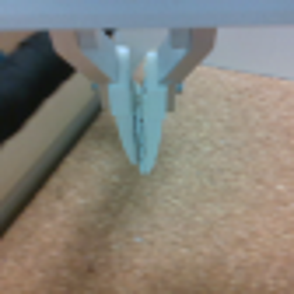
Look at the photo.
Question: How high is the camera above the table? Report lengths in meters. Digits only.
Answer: 0.258

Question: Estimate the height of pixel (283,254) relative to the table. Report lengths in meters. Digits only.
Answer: 0.000

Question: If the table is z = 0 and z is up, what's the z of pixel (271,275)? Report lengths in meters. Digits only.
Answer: 0.000

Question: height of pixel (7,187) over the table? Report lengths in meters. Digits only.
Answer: 0.019

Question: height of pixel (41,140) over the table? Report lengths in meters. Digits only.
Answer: 0.025

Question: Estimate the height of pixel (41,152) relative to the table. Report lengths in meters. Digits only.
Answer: 0.018

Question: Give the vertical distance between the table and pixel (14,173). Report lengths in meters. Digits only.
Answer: 0.022

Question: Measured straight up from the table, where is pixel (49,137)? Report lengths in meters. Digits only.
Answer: 0.022

